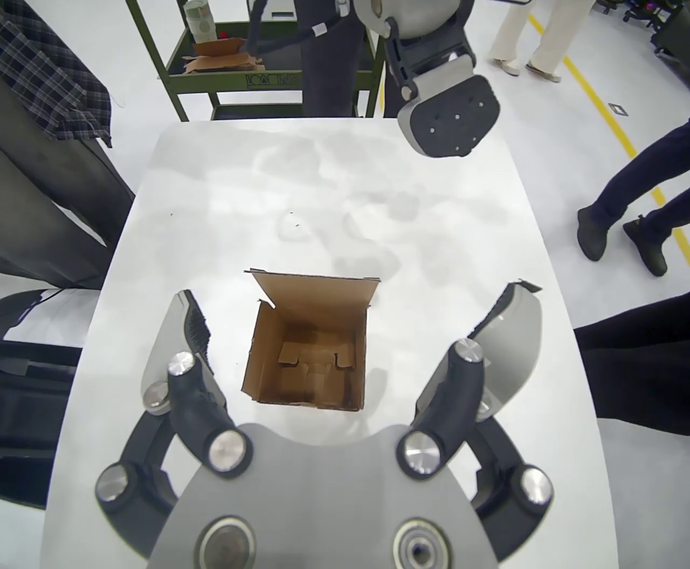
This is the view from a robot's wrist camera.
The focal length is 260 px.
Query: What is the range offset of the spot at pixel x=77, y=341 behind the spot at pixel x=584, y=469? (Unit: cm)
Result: 29.2 centimetres
